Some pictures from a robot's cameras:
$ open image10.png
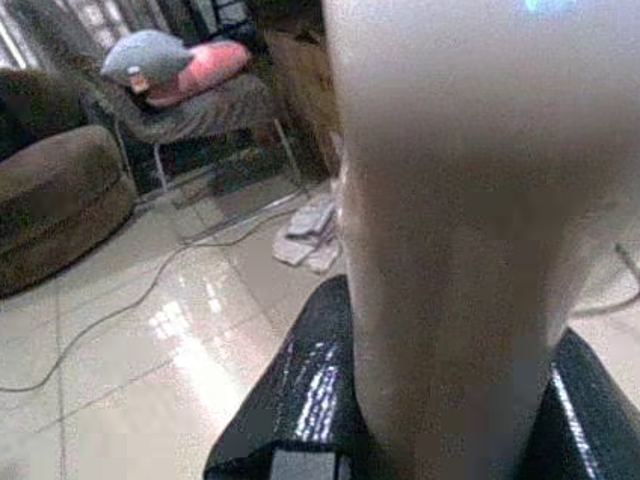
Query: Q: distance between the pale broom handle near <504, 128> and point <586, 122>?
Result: 0.9 cm
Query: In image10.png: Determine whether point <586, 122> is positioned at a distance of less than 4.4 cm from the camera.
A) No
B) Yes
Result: A
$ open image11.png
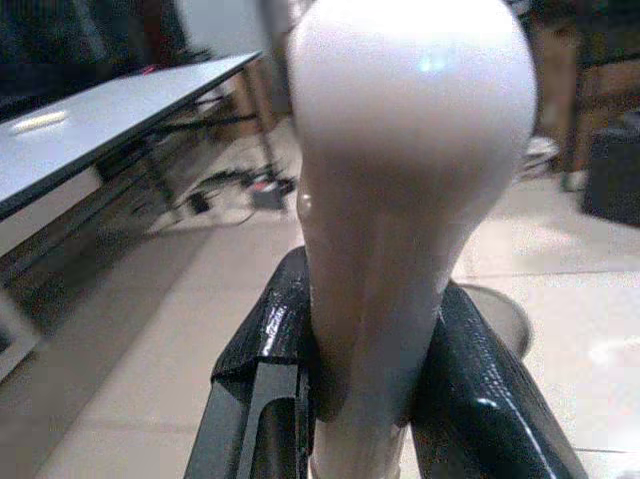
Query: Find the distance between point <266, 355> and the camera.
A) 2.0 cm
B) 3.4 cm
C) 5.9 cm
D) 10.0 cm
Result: C
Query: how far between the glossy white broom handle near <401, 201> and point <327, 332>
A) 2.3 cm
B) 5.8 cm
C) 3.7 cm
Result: A
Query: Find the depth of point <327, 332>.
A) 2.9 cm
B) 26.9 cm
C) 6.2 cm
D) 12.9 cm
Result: C
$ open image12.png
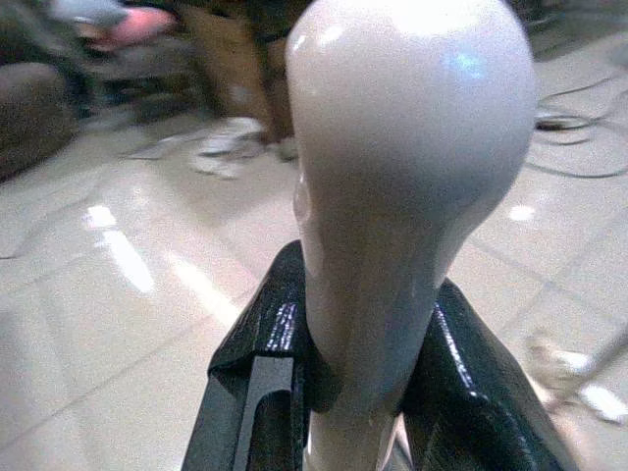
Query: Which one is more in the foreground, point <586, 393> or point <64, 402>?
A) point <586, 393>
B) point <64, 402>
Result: A
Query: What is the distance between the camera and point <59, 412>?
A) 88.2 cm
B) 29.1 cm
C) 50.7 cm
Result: A
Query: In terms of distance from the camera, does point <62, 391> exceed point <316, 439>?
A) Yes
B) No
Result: A
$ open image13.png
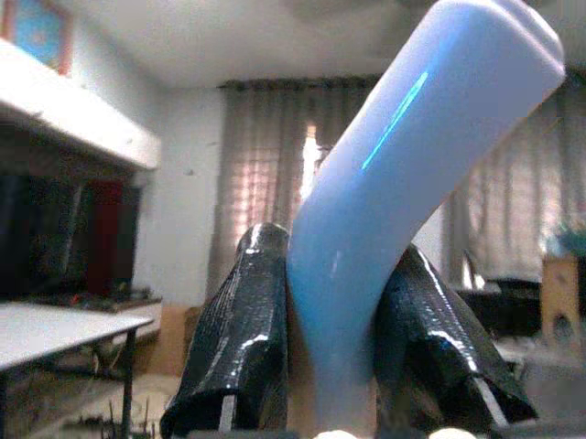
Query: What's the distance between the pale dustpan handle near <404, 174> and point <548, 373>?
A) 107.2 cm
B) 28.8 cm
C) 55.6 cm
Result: A
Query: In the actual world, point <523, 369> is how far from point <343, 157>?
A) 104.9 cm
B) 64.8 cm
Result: A
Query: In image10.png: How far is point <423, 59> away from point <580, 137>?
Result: 1.9 cm
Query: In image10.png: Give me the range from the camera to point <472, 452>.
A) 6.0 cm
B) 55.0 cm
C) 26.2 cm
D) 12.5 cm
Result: A
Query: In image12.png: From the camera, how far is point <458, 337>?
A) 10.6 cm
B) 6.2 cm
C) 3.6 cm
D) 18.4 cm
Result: B
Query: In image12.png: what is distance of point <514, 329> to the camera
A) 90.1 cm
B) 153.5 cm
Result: A
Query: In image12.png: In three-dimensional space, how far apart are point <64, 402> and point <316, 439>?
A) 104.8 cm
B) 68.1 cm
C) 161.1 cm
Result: A
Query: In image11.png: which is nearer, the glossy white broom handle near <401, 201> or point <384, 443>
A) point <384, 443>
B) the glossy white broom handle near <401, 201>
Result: B
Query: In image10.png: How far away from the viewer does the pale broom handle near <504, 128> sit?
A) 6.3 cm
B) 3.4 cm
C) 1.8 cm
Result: A
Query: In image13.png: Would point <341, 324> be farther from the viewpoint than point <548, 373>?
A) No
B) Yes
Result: A
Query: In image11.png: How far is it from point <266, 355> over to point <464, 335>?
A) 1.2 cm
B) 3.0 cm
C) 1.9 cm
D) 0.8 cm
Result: B
